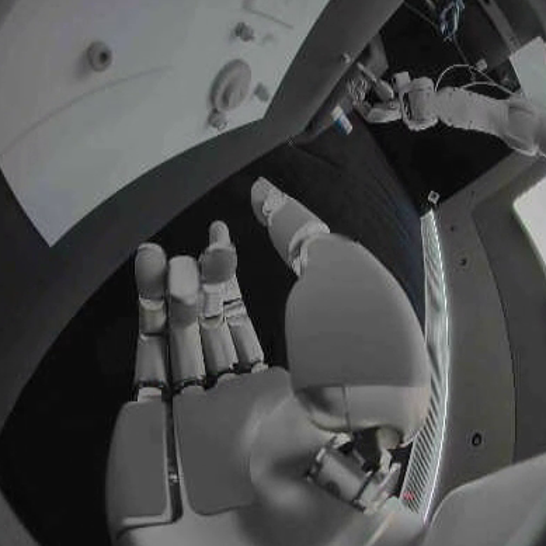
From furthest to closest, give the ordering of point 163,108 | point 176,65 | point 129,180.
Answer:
point 129,180, point 163,108, point 176,65

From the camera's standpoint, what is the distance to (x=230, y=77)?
16.8 cm

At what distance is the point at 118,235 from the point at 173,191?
11.2 cm

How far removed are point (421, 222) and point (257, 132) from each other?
9.536ft

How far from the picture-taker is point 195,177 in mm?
328

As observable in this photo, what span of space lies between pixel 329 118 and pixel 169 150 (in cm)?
104.7

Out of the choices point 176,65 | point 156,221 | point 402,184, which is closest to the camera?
point 176,65

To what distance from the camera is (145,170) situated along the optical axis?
18.2cm

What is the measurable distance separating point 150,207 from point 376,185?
1919 mm

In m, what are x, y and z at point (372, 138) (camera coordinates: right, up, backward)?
(1.351, 1.431, -2.090)

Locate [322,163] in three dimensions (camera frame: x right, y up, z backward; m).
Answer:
(0.348, 0.612, -1.219)

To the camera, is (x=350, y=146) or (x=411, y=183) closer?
(x=350, y=146)

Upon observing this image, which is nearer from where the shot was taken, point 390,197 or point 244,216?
point 244,216

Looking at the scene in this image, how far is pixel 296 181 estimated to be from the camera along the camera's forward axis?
1.027 metres

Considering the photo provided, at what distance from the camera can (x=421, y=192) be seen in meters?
2.206

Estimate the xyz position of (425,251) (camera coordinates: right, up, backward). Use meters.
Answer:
(1.938, 0.189, -1.944)

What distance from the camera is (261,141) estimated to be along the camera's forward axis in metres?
0.465

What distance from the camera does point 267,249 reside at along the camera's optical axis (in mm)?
810

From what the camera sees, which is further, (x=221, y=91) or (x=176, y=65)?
(x=221, y=91)

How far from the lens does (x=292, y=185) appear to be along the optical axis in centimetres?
99.8

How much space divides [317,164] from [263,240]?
27.47 inches

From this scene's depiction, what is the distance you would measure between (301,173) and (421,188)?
237.0 cm

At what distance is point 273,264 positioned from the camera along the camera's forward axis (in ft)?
2.647
